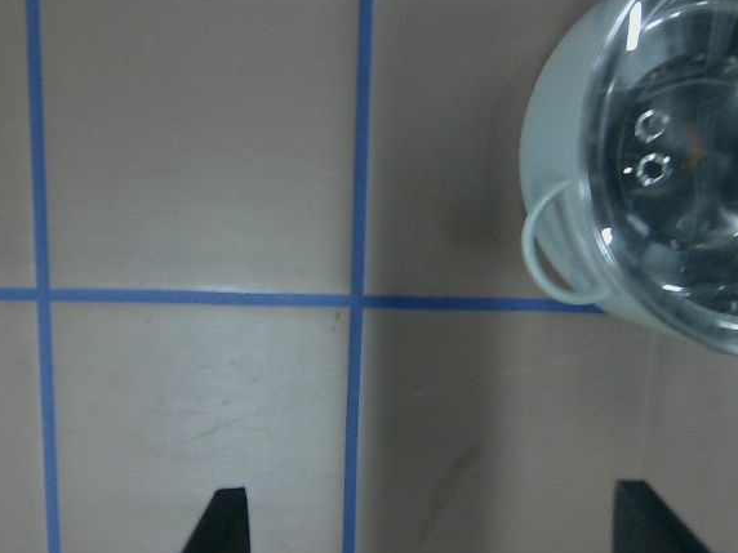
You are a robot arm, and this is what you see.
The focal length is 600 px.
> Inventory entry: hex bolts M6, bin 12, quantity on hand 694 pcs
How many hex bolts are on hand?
There are 694 pcs of hex bolts on hand.
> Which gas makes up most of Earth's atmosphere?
Nitrogen
> Tell me the distance from the camera to the surface at (301, 5).
43.3 cm
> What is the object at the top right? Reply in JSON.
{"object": "pot with a glass lid"}
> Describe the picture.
A light-coloured pot with a clear lid sits at the upper right of a pale surface crossed by blue lines, with two dark gripper tips at the bottom edge.
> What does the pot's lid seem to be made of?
The lid seems to be made mostly of clear glass.
